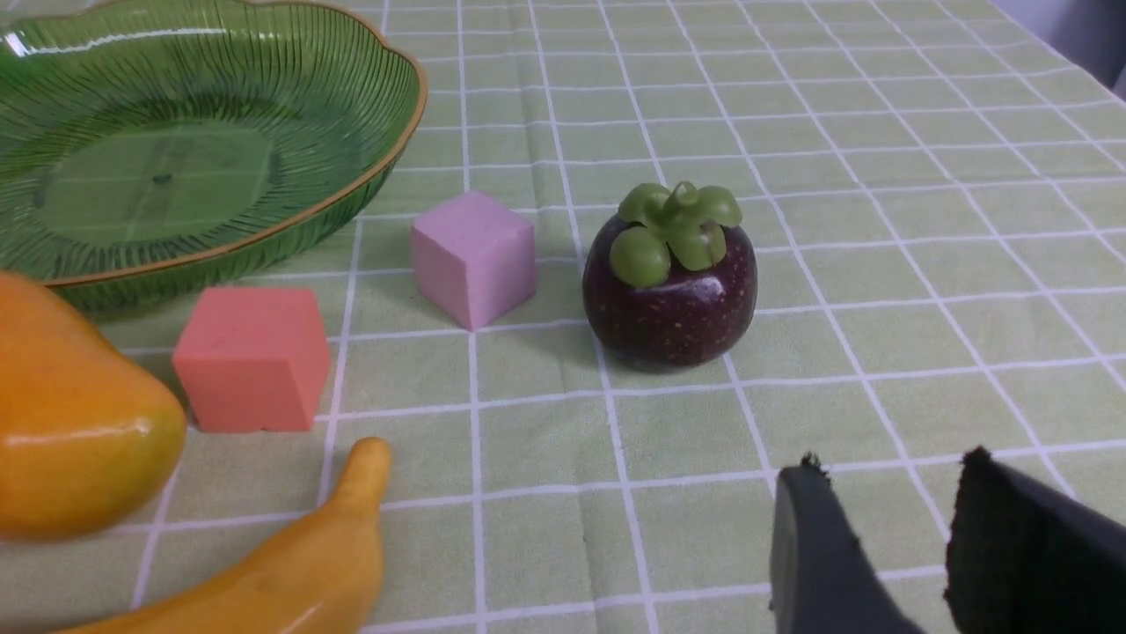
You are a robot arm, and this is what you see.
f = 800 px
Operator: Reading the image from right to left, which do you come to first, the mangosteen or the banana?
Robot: the mangosteen
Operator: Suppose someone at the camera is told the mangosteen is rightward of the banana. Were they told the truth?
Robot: yes
